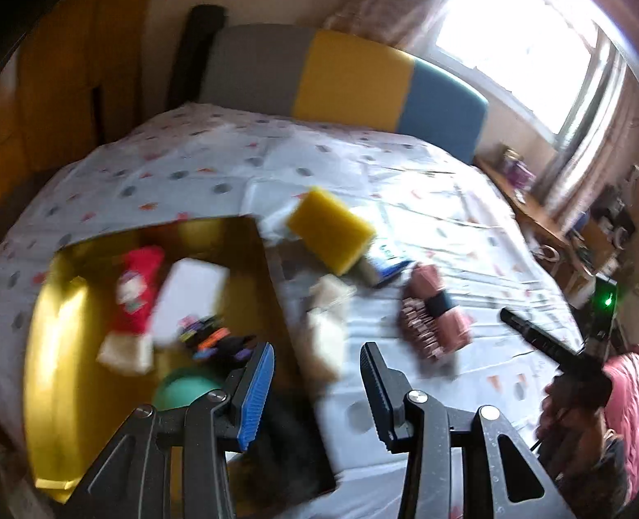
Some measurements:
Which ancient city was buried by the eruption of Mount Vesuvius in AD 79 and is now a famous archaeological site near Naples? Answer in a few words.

Pompeii

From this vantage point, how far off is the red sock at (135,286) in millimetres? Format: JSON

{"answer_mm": 195}

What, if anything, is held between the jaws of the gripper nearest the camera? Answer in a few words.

Nothing

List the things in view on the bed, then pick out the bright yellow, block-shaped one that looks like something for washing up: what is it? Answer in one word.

Sponge

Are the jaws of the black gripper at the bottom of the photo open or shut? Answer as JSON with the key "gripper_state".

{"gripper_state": "open"}

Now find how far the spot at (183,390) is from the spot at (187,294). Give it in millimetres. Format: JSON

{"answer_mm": 96}

